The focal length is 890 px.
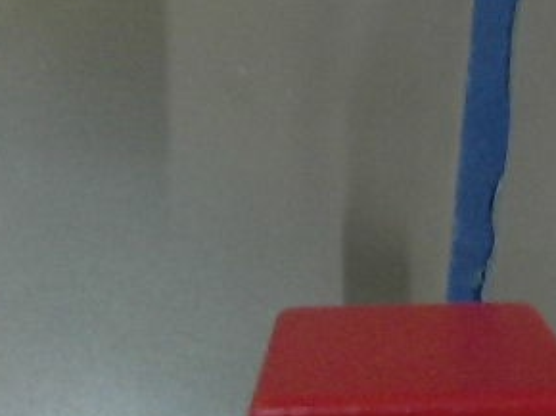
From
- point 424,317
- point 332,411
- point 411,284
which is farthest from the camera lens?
point 411,284

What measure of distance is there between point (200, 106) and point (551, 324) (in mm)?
89

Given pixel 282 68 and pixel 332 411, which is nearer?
pixel 332 411

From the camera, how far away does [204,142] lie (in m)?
0.193

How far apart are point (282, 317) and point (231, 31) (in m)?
0.061

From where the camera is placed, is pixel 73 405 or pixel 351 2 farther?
pixel 73 405

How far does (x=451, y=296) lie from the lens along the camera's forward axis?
7.56 inches

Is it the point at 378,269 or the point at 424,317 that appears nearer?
the point at 424,317

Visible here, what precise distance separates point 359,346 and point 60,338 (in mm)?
80

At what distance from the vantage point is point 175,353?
0.202 m

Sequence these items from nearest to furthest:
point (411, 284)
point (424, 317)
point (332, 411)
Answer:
point (332, 411) < point (424, 317) < point (411, 284)

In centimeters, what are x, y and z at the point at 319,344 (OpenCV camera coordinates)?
(0.7, 2.4, 15.7)

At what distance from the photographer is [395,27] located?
7.24 inches

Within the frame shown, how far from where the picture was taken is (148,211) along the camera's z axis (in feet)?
0.648

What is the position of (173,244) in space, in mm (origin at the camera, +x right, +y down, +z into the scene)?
(-23, 8, 198)

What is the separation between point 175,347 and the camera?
20.2 cm

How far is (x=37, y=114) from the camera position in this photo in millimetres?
197

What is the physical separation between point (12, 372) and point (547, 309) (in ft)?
0.396

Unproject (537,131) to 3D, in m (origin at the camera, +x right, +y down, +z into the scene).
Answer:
(0.054, -0.016, 0.184)

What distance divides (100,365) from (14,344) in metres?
0.020

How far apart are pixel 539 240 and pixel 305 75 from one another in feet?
0.200

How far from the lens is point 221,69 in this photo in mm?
190

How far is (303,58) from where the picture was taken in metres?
0.187
